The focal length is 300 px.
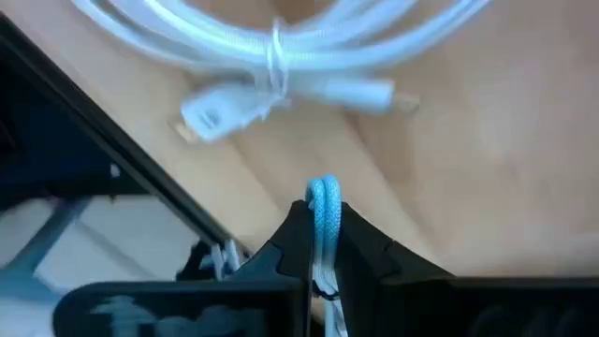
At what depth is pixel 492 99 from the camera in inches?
4.61

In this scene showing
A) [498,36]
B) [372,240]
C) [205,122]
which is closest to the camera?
[372,240]

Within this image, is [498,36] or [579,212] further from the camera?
[579,212]

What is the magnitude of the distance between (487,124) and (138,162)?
15.9 centimetres

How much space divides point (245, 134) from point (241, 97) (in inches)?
0.97

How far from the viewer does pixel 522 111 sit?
117 millimetres

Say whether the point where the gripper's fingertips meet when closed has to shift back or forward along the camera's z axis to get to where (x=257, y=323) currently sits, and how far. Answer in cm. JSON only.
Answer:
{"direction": "back", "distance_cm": 7.4}

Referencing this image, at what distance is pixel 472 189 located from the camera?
141 mm

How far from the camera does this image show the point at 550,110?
0.372ft

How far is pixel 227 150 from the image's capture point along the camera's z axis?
5.77 inches

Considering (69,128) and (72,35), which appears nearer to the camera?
(72,35)

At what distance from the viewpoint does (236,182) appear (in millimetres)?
159

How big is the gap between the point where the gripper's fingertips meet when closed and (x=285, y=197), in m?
0.056

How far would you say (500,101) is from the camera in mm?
117

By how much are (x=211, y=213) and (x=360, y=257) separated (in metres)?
0.120

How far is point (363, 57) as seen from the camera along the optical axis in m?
0.099

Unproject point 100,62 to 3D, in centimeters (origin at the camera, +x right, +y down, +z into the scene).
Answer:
(-8.1, -4.4, 12.4)

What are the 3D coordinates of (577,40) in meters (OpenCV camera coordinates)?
(0.090, -0.041, 0.097)

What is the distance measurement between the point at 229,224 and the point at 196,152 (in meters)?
0.051

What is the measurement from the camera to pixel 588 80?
0.341ft

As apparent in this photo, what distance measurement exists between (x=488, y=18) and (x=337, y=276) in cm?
10.0

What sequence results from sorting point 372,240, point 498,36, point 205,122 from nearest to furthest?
point 372,240, point 498,36, point 205,122

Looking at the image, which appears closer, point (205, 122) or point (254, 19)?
point (254, 19)

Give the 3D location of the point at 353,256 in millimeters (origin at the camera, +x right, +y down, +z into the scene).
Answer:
(15, 23, 80)

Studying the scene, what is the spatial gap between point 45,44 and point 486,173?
0.195m

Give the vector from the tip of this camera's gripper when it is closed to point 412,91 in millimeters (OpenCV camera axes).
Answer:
(35, -49, 12)

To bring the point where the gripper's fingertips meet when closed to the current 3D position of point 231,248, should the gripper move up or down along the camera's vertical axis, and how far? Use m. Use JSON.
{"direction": "down", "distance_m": 0.031}
